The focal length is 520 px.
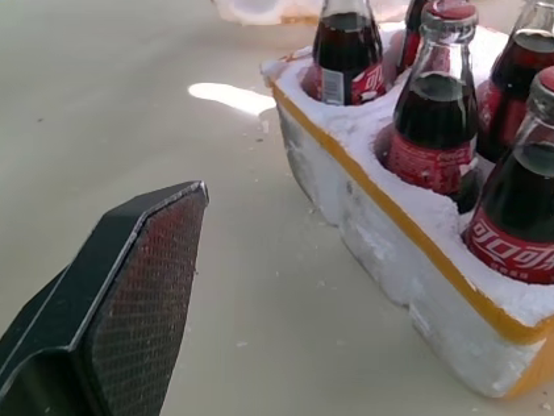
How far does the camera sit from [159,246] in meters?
0.080

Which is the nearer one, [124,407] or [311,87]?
[124,407]

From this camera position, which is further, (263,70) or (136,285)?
(263,70)

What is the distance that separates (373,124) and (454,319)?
5.04 inches

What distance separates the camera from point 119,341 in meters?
0.067

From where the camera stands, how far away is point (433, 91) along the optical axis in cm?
25.8

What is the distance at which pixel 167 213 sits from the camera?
8.4 centimetres

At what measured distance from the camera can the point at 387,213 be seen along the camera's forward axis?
0.281 metres

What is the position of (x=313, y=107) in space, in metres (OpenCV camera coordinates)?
(0.024, -0.066, 0.335)

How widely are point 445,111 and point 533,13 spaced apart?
3.22 inches

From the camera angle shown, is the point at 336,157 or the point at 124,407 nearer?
the point at 124,407

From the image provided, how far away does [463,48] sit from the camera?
24.9 cm

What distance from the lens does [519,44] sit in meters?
0.281

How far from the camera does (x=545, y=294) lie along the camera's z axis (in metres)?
0.225

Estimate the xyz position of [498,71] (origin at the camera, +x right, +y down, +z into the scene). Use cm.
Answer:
(13.3, -8.2, 29.8)

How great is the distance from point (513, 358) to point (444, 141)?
0.365ft

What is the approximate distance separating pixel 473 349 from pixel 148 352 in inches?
8.75

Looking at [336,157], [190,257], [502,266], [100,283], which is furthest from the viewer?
[336,157]

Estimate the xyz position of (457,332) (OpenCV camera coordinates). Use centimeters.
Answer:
(9.3, 6.4, 26.6)

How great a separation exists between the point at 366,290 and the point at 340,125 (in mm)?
115

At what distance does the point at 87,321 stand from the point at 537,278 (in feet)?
0.732

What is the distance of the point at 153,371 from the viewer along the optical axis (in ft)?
0.251

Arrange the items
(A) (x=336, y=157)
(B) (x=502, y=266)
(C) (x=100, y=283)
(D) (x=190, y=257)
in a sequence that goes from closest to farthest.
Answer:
1. (C) (x=100, y=283)
2. (D) (x=190, y=257)
3. (B) (x=502, y=266)
4. (A) (x=336, y=157)
